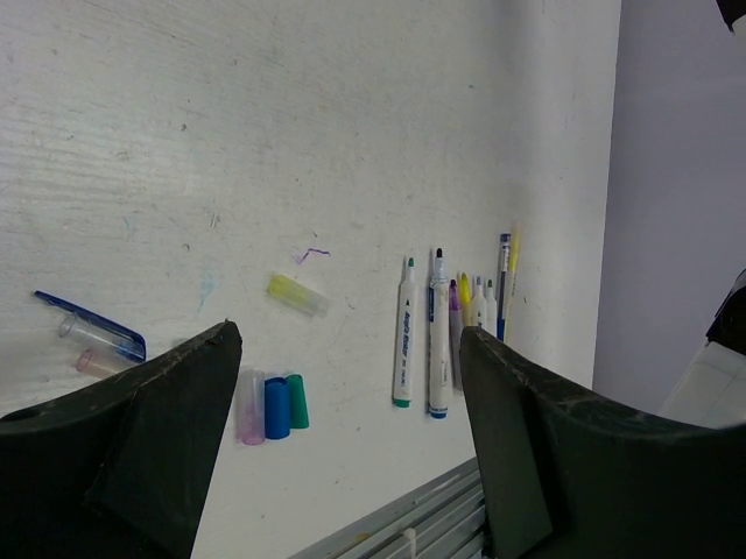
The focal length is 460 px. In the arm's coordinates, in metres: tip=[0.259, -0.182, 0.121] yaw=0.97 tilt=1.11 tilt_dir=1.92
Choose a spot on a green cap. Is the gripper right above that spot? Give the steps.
Green cap: at (298, 410)
Going straight down, the gripper lands at: (184, 308)
Error right in the image ≈ 0.063 m
Error up in the image ≈ -0.065 m
Image right, in the arm's axes = (cos(yaw), sin(yaw)) = (cos(0.97), sin(0.97)) = (0.565, 0.825)
Image up, in the arm's axes = (-sin(yaw), cos(yaw)) = (-0.825, 0.565)
Move = error right × image right + error up × image up = 0.063 × (0.565, 0.825) + (-0.065) × (-0.825, 0.565) = (0.089, 0.015) m
Goal = tip + move = (0.259, -0.182) + (0.089, 0.015) = (0.348, -0.167) m
Length of the move = √(0.089² + 0.015²) = 0.090 m
Lined up (within 0.02 m)? 0.090 ≥ 0.02, so no
